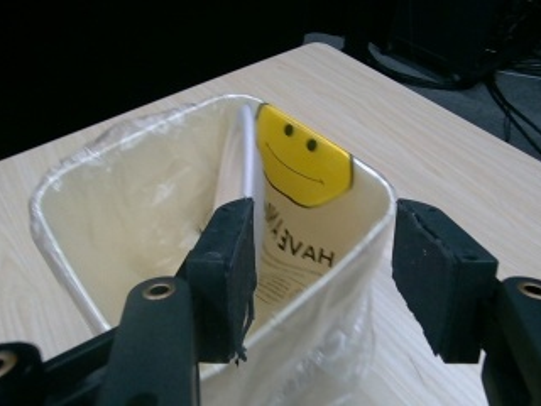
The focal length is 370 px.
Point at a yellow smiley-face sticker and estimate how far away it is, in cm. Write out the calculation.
Position in the image: (305, 163)
Edge pixels: (278, 190), (314, 132)
Apparent span = √((314 - 278)² + (190 - 132)²) = 68 px
Physical span ≈ 4.8 cm
Depth = focal length × physical span / apparent span = 370 × 4.8 / 68 = 26.1 cm
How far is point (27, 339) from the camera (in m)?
0.294
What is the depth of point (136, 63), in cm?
114.7
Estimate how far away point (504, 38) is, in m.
1.751
